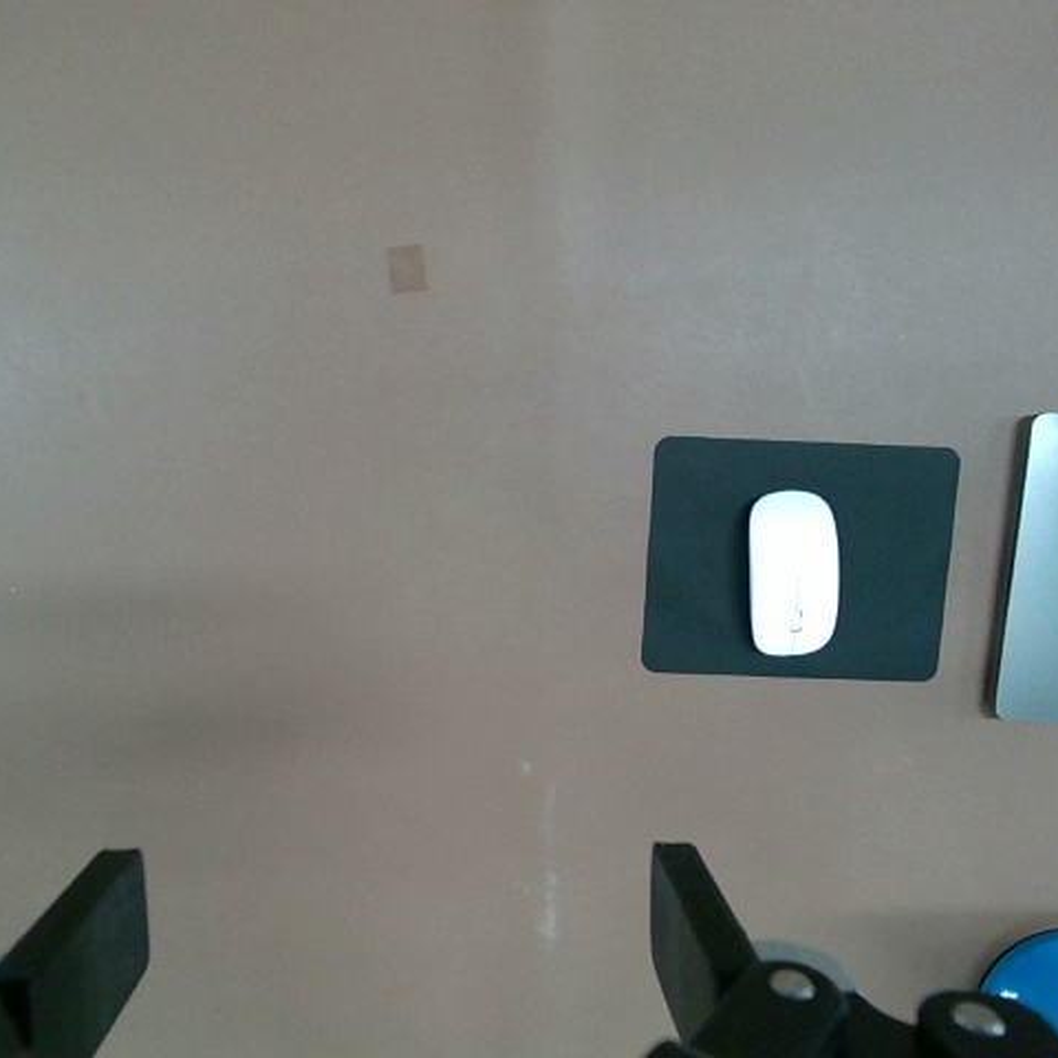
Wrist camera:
the white mouse grasp width = 5.8 cm
the white mouse len = 11.0 cm
lens-to-white mouse distance = 55.9 cm
